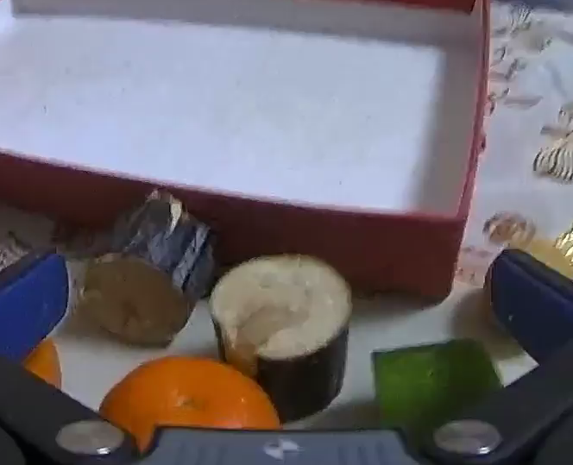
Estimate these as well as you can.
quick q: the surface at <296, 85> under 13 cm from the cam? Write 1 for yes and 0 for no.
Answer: 0
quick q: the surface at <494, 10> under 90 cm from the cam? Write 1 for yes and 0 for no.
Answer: 1
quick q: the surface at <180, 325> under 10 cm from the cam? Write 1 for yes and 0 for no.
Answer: 0
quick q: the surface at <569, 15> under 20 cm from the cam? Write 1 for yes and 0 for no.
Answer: 0
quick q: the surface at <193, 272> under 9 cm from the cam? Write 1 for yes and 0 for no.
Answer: 0
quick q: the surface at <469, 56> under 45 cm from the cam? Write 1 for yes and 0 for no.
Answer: 1
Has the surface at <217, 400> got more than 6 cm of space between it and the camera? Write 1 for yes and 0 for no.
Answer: 1
